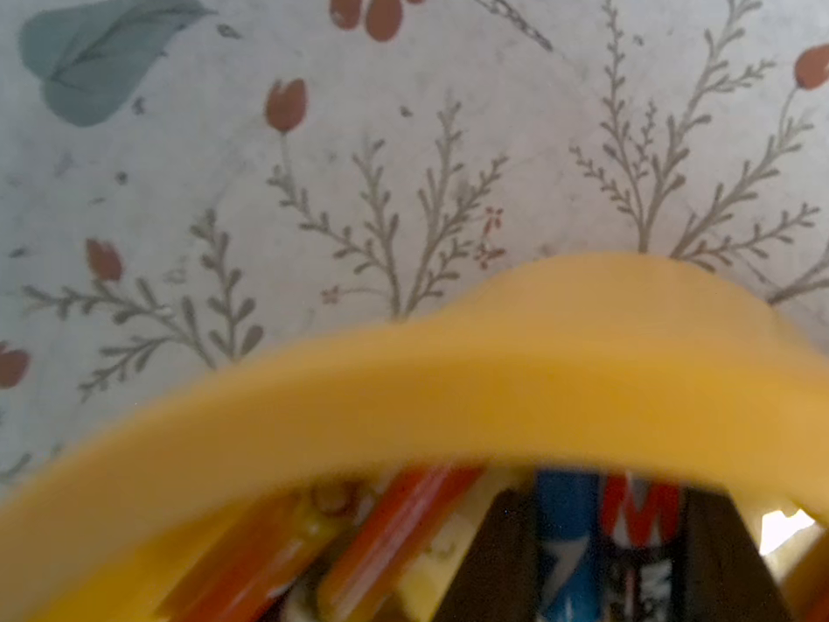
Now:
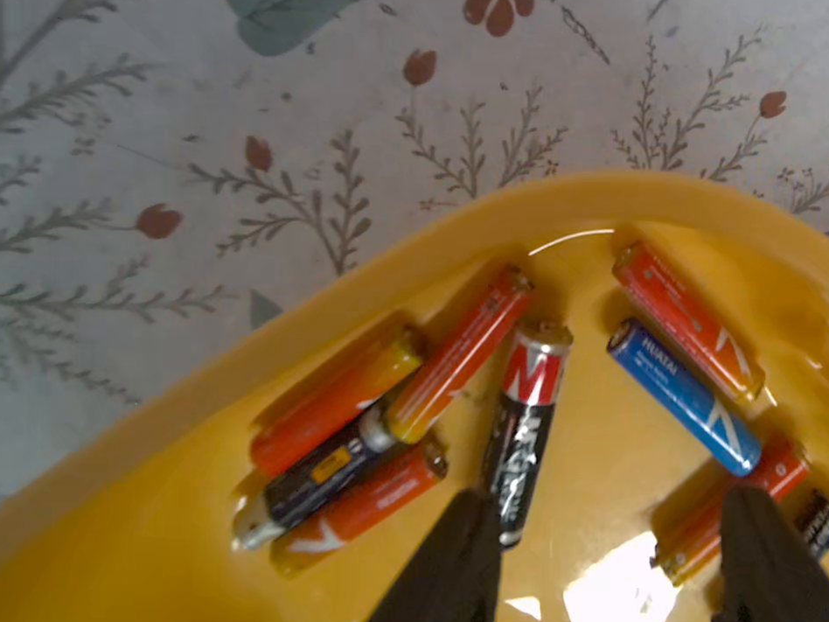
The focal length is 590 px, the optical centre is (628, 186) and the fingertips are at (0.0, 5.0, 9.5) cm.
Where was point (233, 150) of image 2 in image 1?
[72, 261]
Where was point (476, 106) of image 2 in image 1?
[372, 147]
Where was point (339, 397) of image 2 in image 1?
[253, 578]
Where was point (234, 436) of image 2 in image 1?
out of view
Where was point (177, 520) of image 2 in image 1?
out of view
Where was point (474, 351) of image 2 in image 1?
[422, 506]
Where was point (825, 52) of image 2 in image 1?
out of view
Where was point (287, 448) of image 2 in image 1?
out of view
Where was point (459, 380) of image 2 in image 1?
[413, 540]
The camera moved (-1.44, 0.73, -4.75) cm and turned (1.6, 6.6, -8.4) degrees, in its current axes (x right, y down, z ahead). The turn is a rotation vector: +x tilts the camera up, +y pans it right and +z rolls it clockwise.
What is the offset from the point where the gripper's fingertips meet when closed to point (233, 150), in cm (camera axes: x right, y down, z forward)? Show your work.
Match in image 1: (72, 261)
Lens distortion: small
Without the rotation = (72, 261) rotated by (-1.6, -6.6, 8.4) degrees = (-81, 190)
Shift in x = -81 - 233 = -314 px
Pixels from centre = -81 - 628 = -709 px
Depth = (focal length * move right - pixels from centre * move ahead) / shift = (590 * (-1.44) - (-709) * (-4.75)) / (-314) = (-849.6 - 3367.75) / (-314) = -4217.35 / (-314) = 13.4 cm
Right of the camera = (x - centre x) * depth / focal length = (233 - 628) * 13.4 / 590 = -9.0 cm
Down from the camera = (y - centre y) * depth / focal length = (150 - 186) * 13.4 / 590 = -0.8 cm
From the fingertips = (right, down, depth) - fingertips = (-9.0, -0.8, 13.4) - (0.0, 5.0, 9.5) = (-9.0, -5.8, 3.9) cm
Between the fingers? no
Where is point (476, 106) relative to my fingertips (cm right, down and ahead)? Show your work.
Match in image 1: (372, 147)
Lens distortion: small
Without the rotation = (372, 147) rotated by (-1.6, -6.6, 8.4) degrees = (296, 117)
Shift in x = 296 - 476 = -180 px
Pixels from centre = 296 - 628 = -332 px
Depth = (focal length * move right - pixels from centre * move ahead) / shift = (590 * (-1.44) - (-332) * (-4.75)) / (-180) = (-849.6 - 1577) / (-180) = -2426.6 / (-180) = 13.5 cm
Right of the camera = (x - centre x) * depth / focal length = (476 - 628) * 13.5 / 590 = -3.5 cm
Down from the camera = (y - centre y) * depth / focal length = (106 - 186) * 13.5 / 590 = -1.8 cm
From the fingertips = (right, down, depth) - fingertips = (-3.5, -1.8, 13.5) - (0.0, 5.0, 9.5) = (-3.5, -6.8, 4.0) cm
Between the fingers? no
